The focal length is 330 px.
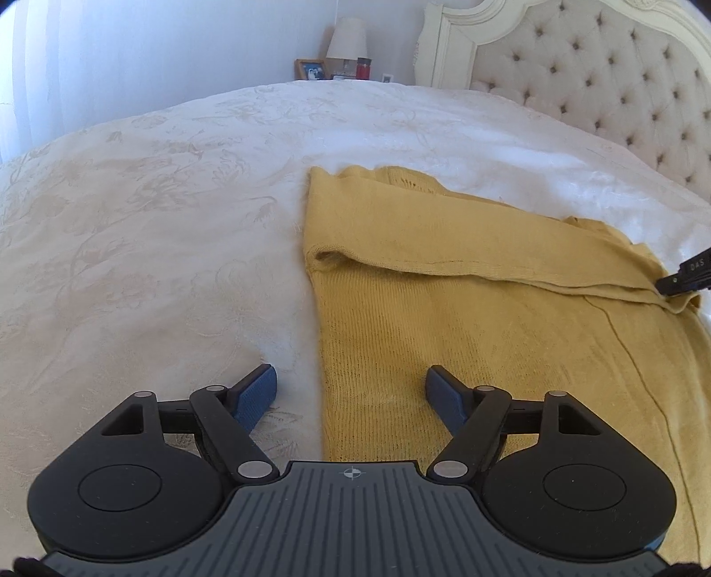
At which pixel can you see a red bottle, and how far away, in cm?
[363, 68], 116.4 cm

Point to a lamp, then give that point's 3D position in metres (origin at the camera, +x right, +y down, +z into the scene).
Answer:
[347, 40], at (-0.019, -1.245, 1.252)

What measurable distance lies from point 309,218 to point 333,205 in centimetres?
2.9

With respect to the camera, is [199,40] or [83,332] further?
[199,40]

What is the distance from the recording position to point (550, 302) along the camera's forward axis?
20.1 cm

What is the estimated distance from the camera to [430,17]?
1.069 m

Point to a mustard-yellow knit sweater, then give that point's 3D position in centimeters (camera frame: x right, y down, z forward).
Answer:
(480, 320), at (7.3, 1.4, 17.7)

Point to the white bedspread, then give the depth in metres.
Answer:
(155, 266), 0.180 metres

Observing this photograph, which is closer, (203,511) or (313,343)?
(203,511)

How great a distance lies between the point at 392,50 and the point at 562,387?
1.765m

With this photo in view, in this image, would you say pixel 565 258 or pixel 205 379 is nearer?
pixel 205 379

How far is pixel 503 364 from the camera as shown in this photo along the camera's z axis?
15.4 cm

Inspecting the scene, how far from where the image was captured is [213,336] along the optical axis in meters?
0.148

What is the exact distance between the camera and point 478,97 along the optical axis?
91.3cm

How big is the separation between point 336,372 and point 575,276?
0.219 m

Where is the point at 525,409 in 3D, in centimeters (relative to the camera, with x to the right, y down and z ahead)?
(5.3, 3.4, 8.6)

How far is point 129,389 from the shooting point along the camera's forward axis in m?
0.119

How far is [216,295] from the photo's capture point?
0.168 m

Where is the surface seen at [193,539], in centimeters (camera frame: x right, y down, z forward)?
(-2.6, 4.0, 3.9)

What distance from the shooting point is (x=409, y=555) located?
3.9cm

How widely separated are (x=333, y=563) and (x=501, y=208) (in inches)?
12.93

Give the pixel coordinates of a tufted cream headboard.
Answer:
(599, 80)
